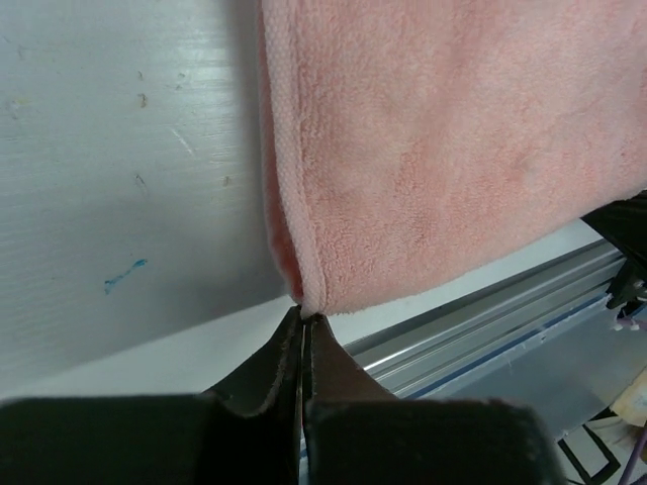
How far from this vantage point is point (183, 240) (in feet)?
0.40

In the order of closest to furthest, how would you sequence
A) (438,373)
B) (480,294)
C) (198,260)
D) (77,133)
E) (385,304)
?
(77,133) < (198,260) < (385,304) < (480,294) < (438,373)

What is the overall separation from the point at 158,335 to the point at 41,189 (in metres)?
0.06

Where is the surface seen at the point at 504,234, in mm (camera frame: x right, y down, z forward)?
(79, -5, 178)

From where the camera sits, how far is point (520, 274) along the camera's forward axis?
256 millimetres

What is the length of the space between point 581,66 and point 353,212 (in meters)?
0.11

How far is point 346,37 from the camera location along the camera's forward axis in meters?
0.11

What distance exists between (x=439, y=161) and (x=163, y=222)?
96 millimetres

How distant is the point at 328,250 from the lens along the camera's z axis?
133 mm

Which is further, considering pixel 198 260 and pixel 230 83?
pixel 198 260

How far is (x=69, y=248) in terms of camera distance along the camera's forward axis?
0.349 feet

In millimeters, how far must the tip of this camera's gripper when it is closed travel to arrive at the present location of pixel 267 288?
18

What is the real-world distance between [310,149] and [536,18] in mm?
91

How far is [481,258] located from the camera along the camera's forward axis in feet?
0.59

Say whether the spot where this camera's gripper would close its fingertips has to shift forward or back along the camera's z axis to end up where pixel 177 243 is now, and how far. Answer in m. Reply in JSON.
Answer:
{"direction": "back", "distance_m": 0.027}

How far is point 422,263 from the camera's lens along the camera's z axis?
158mm

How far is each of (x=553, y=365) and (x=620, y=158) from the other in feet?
0.97

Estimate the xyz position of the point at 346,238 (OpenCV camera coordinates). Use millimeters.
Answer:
(6, -2, 136)

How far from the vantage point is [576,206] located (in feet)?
0.63

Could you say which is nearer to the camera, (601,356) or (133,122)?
(133,122)

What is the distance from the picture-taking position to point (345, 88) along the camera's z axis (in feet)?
0.37

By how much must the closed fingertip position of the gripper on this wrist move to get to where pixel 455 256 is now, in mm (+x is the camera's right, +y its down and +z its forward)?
(61, -20, 19)

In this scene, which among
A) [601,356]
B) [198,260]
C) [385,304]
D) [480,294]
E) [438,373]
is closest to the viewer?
[198,260]

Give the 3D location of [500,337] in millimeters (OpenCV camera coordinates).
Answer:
(129, 70, 296)

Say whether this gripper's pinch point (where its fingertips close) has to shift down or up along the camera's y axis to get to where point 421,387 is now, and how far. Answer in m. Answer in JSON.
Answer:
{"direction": "down", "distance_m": 0.075}

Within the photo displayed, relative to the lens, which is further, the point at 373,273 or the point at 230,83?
the point at 373,273

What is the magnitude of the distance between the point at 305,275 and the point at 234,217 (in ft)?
0.10
